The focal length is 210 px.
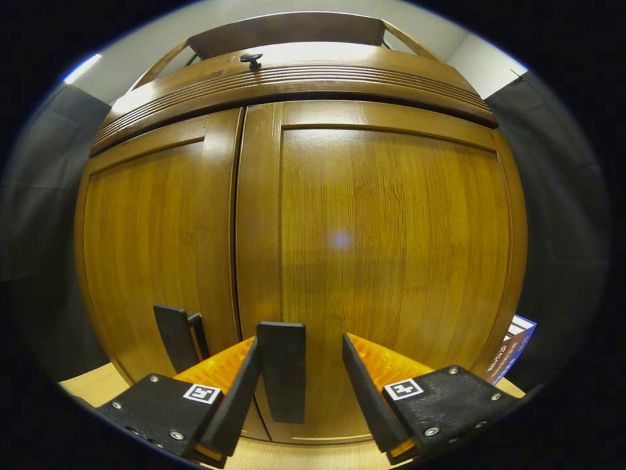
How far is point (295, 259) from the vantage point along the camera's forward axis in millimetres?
148

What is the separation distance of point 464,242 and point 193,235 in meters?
0.23

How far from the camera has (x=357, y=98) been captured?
15.7 cm

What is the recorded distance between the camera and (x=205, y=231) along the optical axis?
14.9cm

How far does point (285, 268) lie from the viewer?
14.8 centimetres

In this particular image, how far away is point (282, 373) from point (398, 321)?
0.10 metres

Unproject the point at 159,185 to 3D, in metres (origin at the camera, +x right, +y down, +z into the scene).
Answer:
(-0.140, -0.053, 0.150)

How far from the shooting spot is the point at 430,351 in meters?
0.15

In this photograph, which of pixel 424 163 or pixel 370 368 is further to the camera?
pixel 424 163

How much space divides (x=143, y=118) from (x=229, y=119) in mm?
128

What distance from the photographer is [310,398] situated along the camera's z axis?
0.483 feet

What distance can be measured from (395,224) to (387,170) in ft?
0.16

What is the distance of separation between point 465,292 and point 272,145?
22.0 cm

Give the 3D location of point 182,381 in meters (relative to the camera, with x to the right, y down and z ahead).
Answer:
(-0.059, 0.079, 0.060)

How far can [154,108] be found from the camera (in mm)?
144

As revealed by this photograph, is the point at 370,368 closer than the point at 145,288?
Yes

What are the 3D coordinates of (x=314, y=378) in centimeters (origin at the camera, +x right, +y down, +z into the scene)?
(0.5, 14.9, 14.9)

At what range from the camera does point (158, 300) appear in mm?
151

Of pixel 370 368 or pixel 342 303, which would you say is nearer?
pixel 370 368

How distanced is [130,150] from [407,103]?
30.2cm

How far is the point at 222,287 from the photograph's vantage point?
0.15 metres
